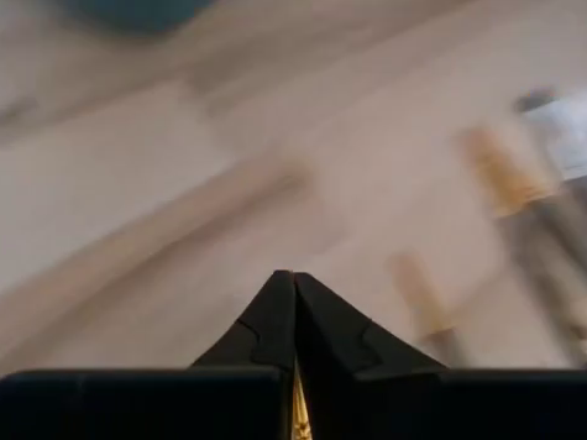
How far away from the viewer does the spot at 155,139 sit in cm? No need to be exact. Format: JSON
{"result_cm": 14}
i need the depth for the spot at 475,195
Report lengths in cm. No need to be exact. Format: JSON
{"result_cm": 19}
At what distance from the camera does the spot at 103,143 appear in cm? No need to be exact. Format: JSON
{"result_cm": 13}
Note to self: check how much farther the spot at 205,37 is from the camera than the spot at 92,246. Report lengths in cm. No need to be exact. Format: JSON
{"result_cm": 4}
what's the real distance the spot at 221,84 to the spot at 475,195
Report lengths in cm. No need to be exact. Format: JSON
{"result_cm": 12}
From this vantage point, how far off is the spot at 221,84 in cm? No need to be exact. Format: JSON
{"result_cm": 16}
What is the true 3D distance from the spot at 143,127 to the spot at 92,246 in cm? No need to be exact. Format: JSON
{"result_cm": 5}
